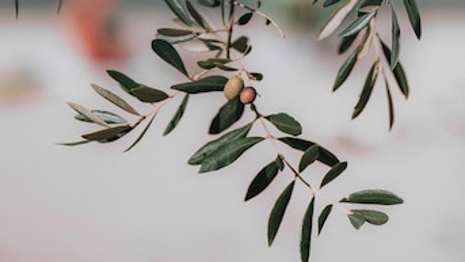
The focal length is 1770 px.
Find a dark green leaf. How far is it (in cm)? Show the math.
Position in the image: (218, 144)
Endpoints: (189, 162), (250, 125)
Size in pixels = √((250 − 189)² + (162 − 125)²) = 71 px
Actual size ≈ 5.3 cm
Depth = focal length × actual size / size in pixels = 1770 × 5.3 / 71 = 132.1 cm
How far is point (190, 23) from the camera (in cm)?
142.5
